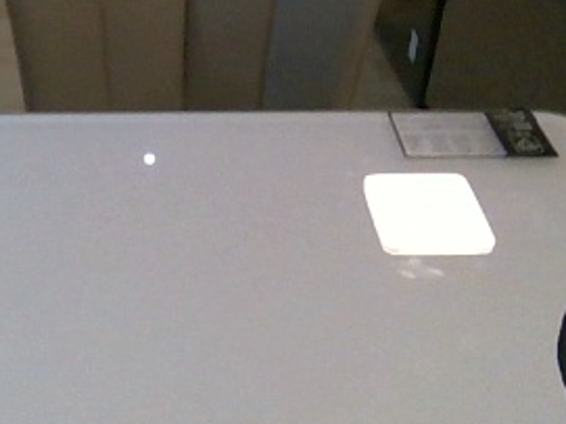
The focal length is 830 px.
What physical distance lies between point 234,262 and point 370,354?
124 mm

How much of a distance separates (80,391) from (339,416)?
0.164m

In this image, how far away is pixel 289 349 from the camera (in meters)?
0.583

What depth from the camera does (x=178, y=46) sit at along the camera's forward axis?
45.27 inches

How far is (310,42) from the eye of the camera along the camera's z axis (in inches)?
43.67

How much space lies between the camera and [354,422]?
0.541 metres

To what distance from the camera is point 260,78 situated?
1181 mm

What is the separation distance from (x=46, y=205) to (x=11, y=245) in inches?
2.21

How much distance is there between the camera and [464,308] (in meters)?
0.635

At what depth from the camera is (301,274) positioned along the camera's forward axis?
2.111 feet

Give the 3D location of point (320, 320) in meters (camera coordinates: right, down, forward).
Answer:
(0.024, 0.076, 0.608)

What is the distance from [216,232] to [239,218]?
0.088 ft

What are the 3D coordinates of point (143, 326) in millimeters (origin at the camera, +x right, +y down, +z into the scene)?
(-98, 80, 583)

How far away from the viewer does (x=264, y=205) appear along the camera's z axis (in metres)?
0.705

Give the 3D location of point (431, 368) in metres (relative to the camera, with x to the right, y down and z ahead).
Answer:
(0.095, 0.102, 0.585)

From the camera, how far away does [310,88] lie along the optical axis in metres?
1.146

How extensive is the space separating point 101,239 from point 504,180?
0.356 m
